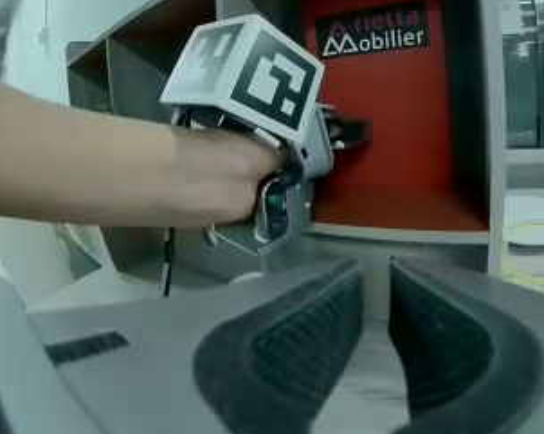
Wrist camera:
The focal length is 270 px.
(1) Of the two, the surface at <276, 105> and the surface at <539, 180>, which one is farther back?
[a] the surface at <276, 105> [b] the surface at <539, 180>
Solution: [b]
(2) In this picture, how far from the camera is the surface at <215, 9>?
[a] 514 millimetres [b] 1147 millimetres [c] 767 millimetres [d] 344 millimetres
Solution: [d]
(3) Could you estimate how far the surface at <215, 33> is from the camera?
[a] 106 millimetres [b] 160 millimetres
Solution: [b]
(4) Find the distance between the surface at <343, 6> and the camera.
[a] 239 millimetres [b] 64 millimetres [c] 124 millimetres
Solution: [a]
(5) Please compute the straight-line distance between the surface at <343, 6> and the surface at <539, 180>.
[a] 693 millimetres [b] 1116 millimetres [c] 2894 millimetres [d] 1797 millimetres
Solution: [c]
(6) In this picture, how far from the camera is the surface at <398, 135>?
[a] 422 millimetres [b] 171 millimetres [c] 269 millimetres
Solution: [c]
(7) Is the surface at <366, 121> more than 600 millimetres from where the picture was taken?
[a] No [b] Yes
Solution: [a]
